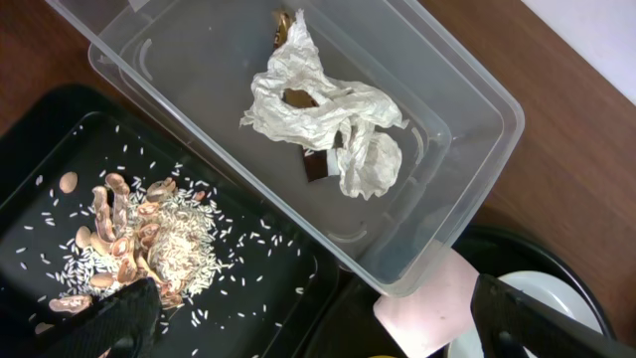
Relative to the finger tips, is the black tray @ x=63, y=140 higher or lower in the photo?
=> higher
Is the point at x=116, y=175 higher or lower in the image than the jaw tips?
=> higher
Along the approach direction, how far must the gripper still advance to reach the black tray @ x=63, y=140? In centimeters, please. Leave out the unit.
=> 18.8
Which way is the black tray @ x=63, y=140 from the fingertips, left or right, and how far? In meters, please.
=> 0.217 left
